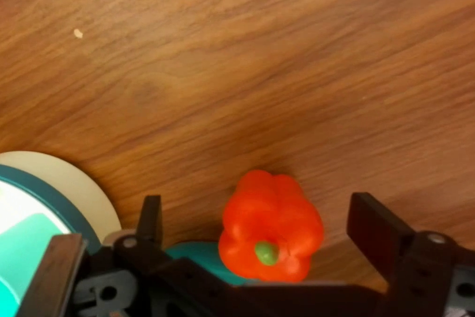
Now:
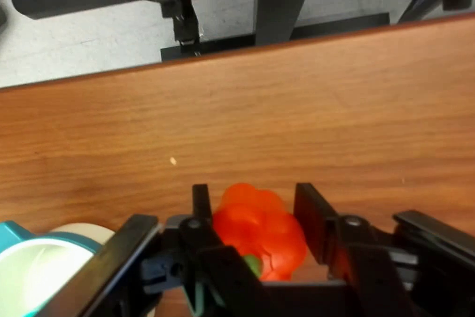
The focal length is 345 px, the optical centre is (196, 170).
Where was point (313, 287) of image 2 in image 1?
on the gripper
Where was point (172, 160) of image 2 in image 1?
[77, 32]
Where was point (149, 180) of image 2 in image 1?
[58, 72]
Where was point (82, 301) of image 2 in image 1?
on the gripper
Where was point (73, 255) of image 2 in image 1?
[10, 197]
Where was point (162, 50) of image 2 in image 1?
out of view
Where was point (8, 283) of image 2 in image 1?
out of view
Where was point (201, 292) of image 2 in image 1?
on the gripper
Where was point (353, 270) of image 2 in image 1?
on the gripper
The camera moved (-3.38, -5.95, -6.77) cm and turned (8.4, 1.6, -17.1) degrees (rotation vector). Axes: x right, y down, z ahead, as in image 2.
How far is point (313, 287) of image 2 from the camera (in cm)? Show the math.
In image 1: it moves with the camera, so can't triangulate
Estimated depth ≈ 9.6 cm
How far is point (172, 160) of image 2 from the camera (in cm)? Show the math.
In image 1: (77, 32)
Lens distortion: small
Corrected for the turn = (77, 32) rotated by (-8.4, -1.6, 17.1) degrees = (110, 58)
Parallax in y = 58 − 160 = -102 px
Pixels from centre = 58 − 170 = -112 px
Depth = (focal length × move down − pixels from centre × move ahead) ÷ parallax = (345 × (-5.95) − (-112) × (-6.77)) ÷ (-102) = (-2052.75 − 758.24) ÷ (-102) = -2810.99 ÷ (-102) = 27.6 cm
